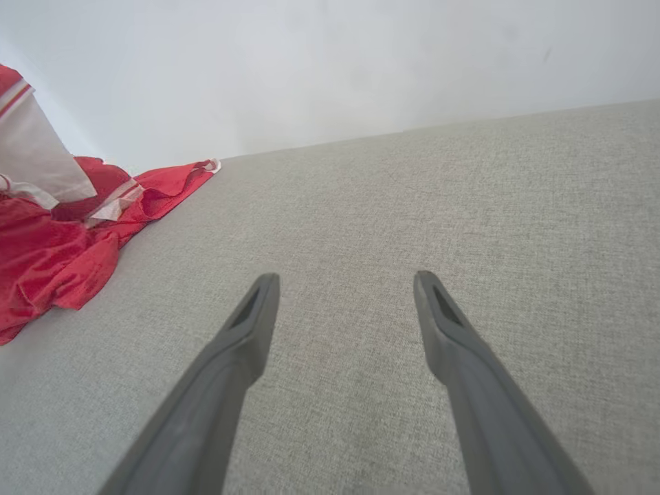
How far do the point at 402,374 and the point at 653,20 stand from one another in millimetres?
472

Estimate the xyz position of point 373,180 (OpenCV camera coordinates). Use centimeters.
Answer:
(3.9, -5.9, 29.8)

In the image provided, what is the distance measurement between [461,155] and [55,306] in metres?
0.458

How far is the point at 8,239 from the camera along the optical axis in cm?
34.9

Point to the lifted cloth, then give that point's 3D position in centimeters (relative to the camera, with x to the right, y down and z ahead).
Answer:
(21,241), at (-31.4, -0.6, 35.6)

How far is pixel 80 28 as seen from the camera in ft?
2.488

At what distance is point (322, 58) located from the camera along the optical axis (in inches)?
21.59

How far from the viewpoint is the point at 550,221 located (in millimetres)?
181

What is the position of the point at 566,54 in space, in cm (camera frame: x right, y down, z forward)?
(28.7, -23.6, 38.8)

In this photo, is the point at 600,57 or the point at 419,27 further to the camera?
the point at 419,27

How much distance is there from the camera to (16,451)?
25.3 cm

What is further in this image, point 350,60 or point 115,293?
point 350,60

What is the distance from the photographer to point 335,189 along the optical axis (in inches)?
12.30

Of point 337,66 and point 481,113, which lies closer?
point 481,113

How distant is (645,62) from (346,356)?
1.572 ft

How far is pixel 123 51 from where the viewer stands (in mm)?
740

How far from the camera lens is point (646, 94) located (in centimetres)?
36.6

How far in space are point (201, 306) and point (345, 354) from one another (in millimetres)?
137
